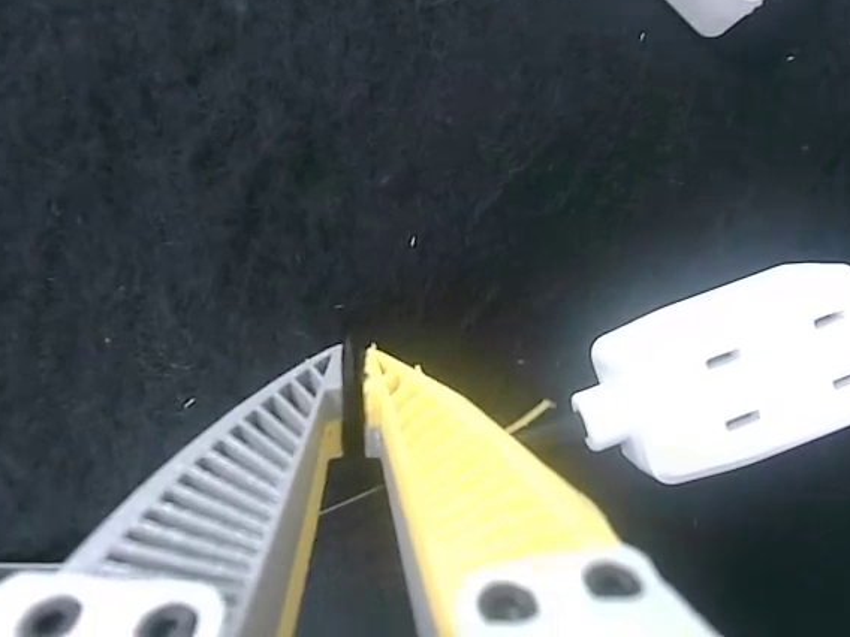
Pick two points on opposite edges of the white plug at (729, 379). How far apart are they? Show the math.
Real span ≈ 3.1 cm
Opposite edges: (699, 294), (759, 459)
Span in pixels = √((759 − 699)² + (459 − 294)²) = 176 px
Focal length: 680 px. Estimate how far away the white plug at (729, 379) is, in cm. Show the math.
Distance from the camera = focal length × real span ÷ span in pixels = 680 × 3.1 ÷ 176 = 12.0 cm
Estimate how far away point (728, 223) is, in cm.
14.1
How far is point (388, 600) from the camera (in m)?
0.133
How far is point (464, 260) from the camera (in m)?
0.136
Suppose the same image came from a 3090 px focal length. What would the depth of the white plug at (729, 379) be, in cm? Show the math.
Distance from the camera = focal length × real span ÷ span in pixels = 3090 × 3.1 ÷ 176 = 54.4 cm
